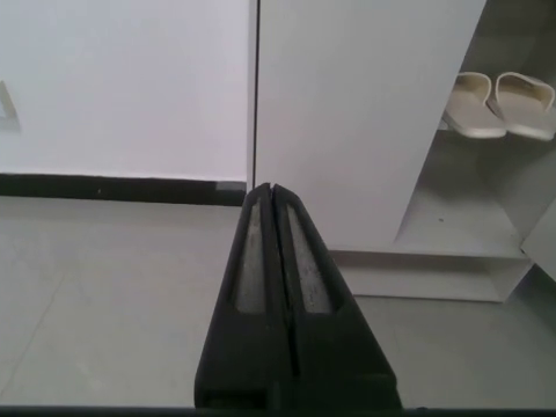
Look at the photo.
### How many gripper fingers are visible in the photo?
Two gripper fingers are visible.

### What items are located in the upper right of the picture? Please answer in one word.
Slippers

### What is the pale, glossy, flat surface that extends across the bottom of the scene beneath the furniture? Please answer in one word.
Floor

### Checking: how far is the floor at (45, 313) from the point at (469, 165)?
Approx. 0.992 meters.

